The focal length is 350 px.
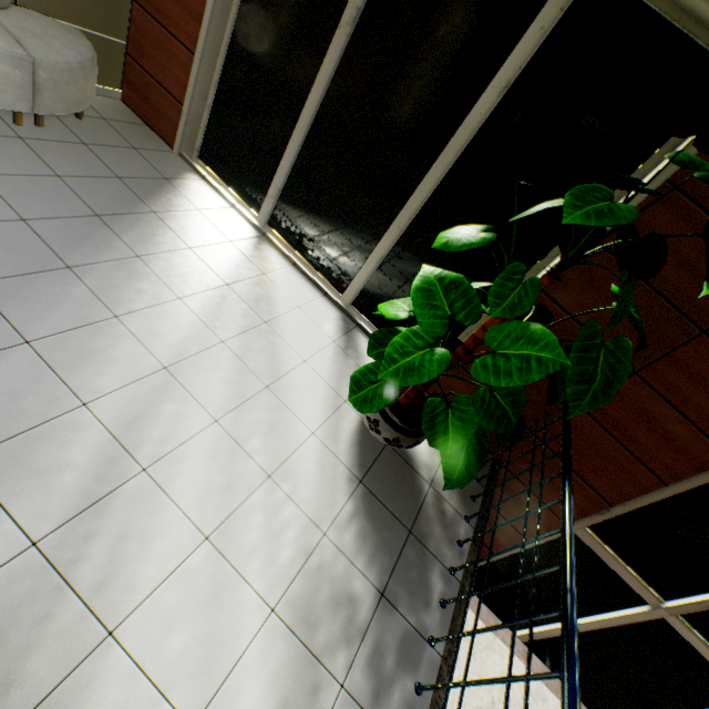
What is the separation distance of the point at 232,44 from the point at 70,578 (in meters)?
4.56

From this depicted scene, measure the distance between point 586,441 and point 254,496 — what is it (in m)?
2.93

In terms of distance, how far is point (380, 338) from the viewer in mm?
2584

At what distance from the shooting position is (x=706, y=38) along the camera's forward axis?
2.15 meters

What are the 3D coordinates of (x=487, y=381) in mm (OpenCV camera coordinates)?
(633, 129, 1681)

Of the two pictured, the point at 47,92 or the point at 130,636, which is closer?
the point at 130,636

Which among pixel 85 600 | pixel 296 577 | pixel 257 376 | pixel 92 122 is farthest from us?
pixel 92 122

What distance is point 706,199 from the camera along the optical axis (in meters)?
2.29

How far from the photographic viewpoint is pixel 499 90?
2670 millimetres

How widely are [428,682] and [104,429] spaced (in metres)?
2.30

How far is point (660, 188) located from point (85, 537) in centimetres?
389

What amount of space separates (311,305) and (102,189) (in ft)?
6.86

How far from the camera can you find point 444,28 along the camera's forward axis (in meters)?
2.73

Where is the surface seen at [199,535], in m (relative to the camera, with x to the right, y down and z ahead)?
(-0.81, 0.95, 1.86)

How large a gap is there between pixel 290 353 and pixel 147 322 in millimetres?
1098

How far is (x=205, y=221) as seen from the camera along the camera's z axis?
144 inches

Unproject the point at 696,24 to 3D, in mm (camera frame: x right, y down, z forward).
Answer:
(2071, -1997, 2148)

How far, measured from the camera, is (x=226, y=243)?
142 inches

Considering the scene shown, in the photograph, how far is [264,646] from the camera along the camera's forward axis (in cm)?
171

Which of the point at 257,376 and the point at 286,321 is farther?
the point at 286,321

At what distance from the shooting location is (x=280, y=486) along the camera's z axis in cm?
227

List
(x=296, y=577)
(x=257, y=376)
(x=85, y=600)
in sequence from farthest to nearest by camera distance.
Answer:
(x=257, y=376) > (x=296, y=577) > (x=85, y=600)

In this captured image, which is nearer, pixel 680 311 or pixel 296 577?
pixel 296 577
